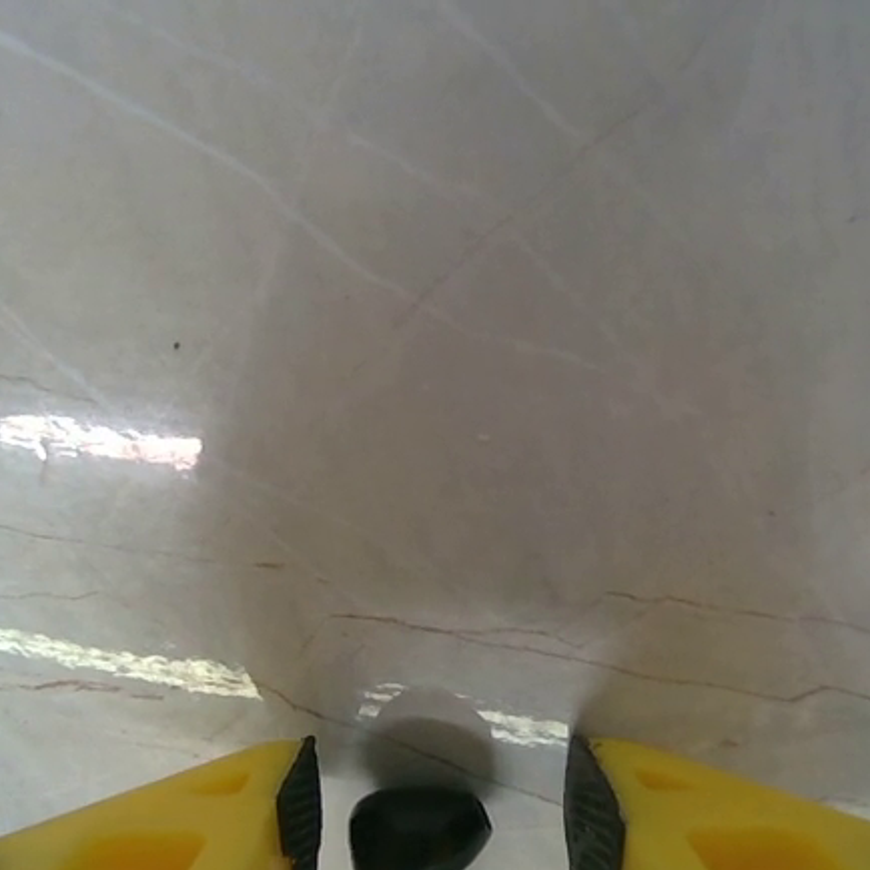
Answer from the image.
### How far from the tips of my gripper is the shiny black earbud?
7 mm

